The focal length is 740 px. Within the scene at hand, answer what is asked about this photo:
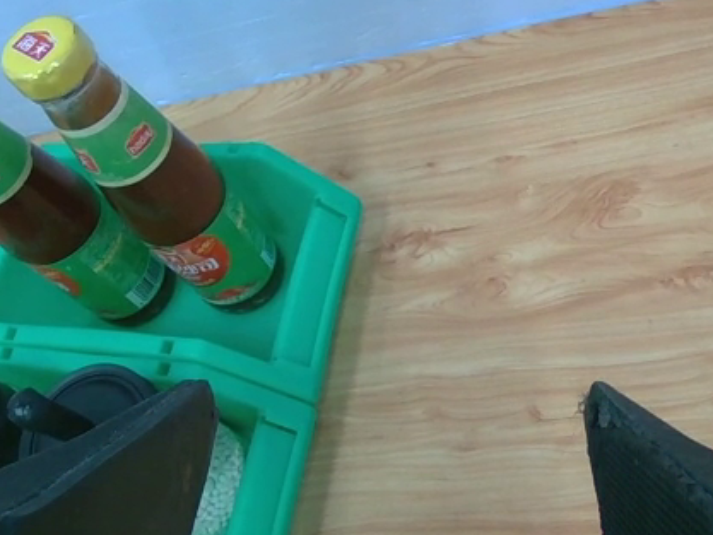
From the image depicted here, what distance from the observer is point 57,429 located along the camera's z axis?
27.9 centimetres

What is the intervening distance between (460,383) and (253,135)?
0.23 metres

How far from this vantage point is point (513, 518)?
344 millimetres

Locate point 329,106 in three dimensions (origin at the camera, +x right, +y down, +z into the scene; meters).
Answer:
(-0.017, -0.106, 0.497)

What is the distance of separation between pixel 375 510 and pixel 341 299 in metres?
0.11

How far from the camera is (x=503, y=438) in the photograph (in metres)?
0.36

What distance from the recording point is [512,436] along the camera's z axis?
0.36m

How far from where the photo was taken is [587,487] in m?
0.34

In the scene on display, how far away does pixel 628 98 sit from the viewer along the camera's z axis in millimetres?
435

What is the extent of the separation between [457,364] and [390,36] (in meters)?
0.23

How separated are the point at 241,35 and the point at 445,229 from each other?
187 mm

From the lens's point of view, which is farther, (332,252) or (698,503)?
(332,252)

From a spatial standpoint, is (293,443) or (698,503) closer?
(698,503)

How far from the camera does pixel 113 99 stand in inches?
12.13

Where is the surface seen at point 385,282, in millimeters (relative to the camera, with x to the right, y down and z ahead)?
(18, 9, 424)

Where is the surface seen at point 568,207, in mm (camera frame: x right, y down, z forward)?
(121, -34, 412)

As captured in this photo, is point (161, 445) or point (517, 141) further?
point (517, 141)

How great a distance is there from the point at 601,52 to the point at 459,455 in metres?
0.27

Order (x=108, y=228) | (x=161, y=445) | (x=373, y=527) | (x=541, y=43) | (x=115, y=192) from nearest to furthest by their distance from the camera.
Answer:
(x=161, y=445), (x=115, y=192), (x=373, y=527), (x=108, y=228), (x=541, y=43)

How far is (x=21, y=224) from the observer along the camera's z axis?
1.193 feet

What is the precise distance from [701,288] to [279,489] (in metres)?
0.24

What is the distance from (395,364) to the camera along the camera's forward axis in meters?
0.40

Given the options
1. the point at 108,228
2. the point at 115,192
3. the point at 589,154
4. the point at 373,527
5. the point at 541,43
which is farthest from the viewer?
the point at 541,43
